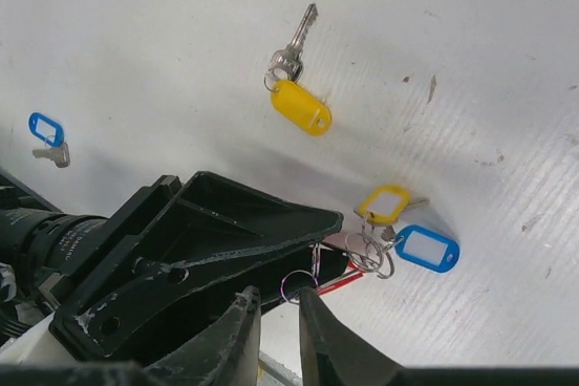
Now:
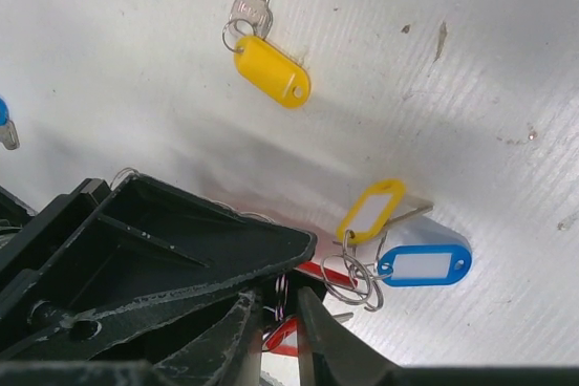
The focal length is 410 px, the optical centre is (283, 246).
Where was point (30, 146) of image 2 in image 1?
[80, 164]
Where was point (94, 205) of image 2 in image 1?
[170, 194]
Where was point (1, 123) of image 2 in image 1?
[56, 144]
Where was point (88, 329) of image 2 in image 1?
[178, 276]
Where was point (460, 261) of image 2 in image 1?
[451, 255]
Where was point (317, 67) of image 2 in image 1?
[337, 105]
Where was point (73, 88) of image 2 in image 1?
[128, 117]
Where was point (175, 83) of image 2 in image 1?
[219, 114]
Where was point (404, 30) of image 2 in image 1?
[404, 80]
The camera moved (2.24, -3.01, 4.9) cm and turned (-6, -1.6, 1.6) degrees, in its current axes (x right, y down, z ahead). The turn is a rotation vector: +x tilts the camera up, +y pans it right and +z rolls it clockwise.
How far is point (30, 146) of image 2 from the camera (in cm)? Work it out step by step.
In image 1: (80, 164)
Lens distortion: small
Without the rotation = (80, 164) rotated by (6, 1.6, -1.6) degrees = (86, 125)
Parallax in x = 86 − 30 = 56 px
Pixels from centre = 86 − 283 = -197 px
Depth = (focal length × move right − pixels from centre × move ahead) / parallax = (410 × 2.24 − (-197) × 4.9) / 56 = (918.4 − (-965.3)) / 56 = 1883.7 / 56 = 33.6 cm
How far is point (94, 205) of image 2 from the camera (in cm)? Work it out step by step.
In image 1: (170, 194)
Lens distortion: small
Without the rotation = (170, 194) rotated by (6, 1.6, -1.6) degrees = (178, 153)
Parallax in x = 178 − 94 = 84 px
Pixels from centre = 178 − 283 = -105 px
Depth = (focal length × move right − pixels from centre × move ahead) / parallax = (410 × 2.24 − (-105) × 4.9) / 84 = (918.4 − (-514.5)) / 84 = 1432.9 / 84 = 17.1 cm
